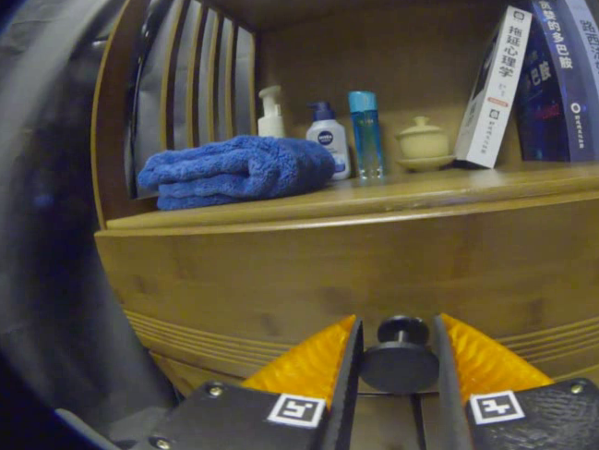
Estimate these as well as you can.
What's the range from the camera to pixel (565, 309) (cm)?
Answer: approximately 11.6 cm
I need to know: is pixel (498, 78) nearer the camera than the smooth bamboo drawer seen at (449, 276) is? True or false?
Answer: false
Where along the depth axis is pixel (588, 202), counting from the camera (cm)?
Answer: approximately 9.9 cm
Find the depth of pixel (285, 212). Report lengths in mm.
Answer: approximately 173 mm
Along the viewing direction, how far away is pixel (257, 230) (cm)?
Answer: approximately 17.2 cm
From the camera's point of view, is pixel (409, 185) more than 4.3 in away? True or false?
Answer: true
